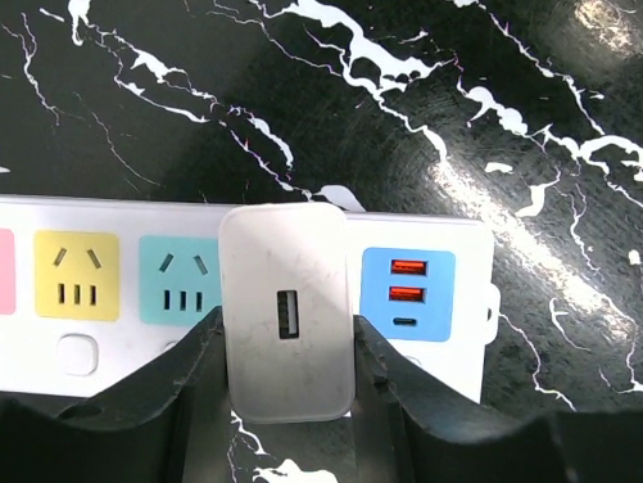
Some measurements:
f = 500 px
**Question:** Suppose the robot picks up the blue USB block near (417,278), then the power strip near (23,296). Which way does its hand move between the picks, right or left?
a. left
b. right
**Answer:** a

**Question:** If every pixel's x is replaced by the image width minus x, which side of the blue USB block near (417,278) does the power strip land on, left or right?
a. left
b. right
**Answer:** b

